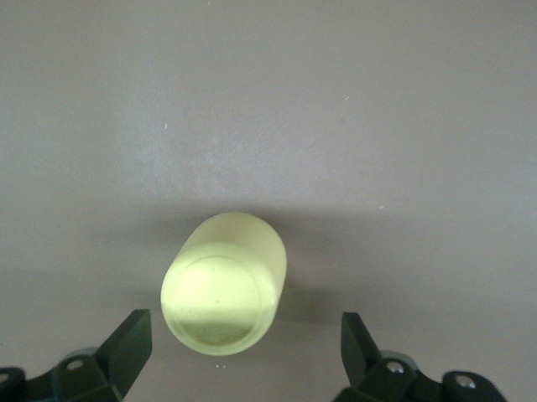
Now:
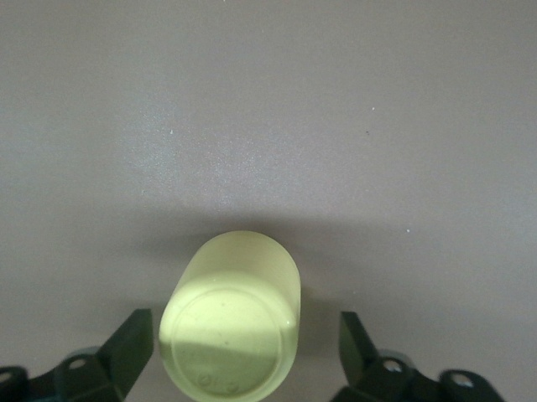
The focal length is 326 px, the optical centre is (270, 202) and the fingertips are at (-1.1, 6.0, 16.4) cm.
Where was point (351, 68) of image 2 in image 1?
[326, 61]
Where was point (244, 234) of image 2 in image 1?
[235, 214]
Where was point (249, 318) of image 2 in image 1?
[234, 280]
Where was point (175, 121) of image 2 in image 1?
[169, 116]
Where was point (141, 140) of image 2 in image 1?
[138, 134]
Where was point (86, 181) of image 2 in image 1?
[91, 172]
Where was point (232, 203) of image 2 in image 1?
[222, 188]
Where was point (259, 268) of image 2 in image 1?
[245, 241]
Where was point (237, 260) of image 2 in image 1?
[226, 235]
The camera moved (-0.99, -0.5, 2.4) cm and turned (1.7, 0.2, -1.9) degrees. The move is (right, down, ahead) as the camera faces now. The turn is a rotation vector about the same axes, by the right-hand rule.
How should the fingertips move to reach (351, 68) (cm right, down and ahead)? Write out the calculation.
Match in image 1: (326, 61)
Lens distortion: small
With the camera's turn undone = (326, 61) rotated by (-1.7, -0.2, 1.9) degrees = (329, 74)
Disparity in x = 329 - 351 = -22 px
Pixels from centre = 329 - 270 = 59 px
Depth = (focal length * move right - pixels from centre * move ahead) / disparity = (326 * (-0.99) - 59 * 2.4) / (-22) = (-322.74 - 141.6) / (-22) = -464.34 / (-22) = 21.1 cm
Right of the camera = (x - centre x) * depth / focal length = (351 - 270) * 21.1 / 326 = 5.2 cm
Down from the camera = (y - centre y) * depth / focal length = (68 - 202) * 21.1 / 326 = -8.7 cm
From the fingertips = (right, down, depth) - fingertips = (5.2, -8.7, 21.1) - (-1.1, 6.0, 16.4) = (6.3, -14.7, 4.7) cm
Between the fingers? no
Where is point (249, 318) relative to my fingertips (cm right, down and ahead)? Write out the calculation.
Match in image 1: (234, 280)
Lens distortion: small
With the camera's turn undone = (234, 280) rotated by (-1.7, -0.2, 1.9) degrees = (230, 289)
Disparity in y = 289 - 318 = -29 px
Pixels from centre = 289 - 202 = 87 px
Depth = (focal length * move down - pixels from centre * move ahead) / disparity = (326 * (-0.5) - 87 * 2.4) / (-29) = (-163 - 208.8) / (-29) = -371.8 / (-29) = 12.8 cm
Right of the camera = (x - centre x) * depth / focal length = (249 - 270) * 12.8 / 326 = -0.8 cm
Down from the camera = (y - centre y) * depth / focal length = (318 - 202) * 12.8 / 326 = 4.6 cm
From the fingertips = (right, down, depth) - fingertips = (-0.8, 4.6, 12.8) - (-1.1, 6.0, 16.4) = (0.3, -1.4, -3.6) cm
Between the fingers? maybe
